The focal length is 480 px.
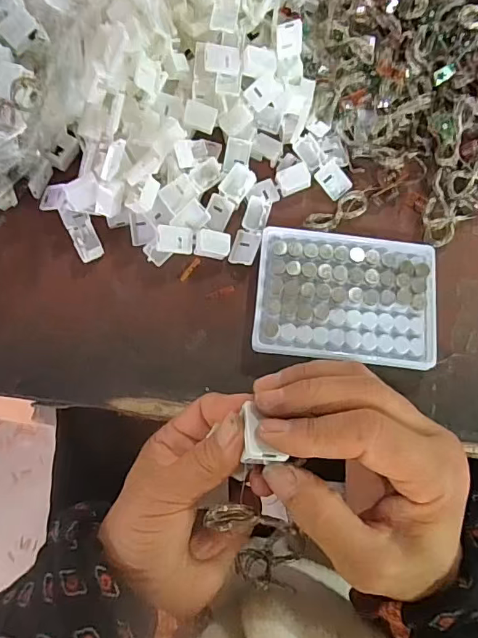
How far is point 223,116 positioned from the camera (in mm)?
378

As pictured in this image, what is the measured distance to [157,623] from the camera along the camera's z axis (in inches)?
8.45

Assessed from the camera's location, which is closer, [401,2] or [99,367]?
[99,367]

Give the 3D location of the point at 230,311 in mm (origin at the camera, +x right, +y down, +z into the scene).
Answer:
(-7, -5, 363)

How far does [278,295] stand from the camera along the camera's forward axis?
35.2 cm

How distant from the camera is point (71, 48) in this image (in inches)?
14.54

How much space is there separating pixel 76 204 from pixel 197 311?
0.387ft

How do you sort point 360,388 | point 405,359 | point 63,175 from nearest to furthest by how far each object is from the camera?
point 360,388
point 405,359
point 63,175

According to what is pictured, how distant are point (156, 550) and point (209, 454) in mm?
50

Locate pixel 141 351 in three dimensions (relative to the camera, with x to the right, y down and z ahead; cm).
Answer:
(-7.1, 2.4, 35.0)

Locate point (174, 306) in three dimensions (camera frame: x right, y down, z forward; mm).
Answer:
(-48, -9, 363)

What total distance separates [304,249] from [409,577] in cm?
22.6

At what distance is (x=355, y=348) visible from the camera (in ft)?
1.13

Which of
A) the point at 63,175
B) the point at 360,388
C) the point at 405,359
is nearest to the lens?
the point at 360,388

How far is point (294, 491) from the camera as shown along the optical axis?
0.21 metres

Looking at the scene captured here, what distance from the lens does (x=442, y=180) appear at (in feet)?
1.30

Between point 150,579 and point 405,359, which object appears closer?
point 150,579

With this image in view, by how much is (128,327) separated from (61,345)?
49 mm

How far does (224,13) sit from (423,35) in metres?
0.16

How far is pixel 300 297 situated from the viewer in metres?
0.35

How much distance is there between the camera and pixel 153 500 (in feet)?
0.73

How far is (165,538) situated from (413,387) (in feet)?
0.70

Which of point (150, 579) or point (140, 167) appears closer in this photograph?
point (150, 579)
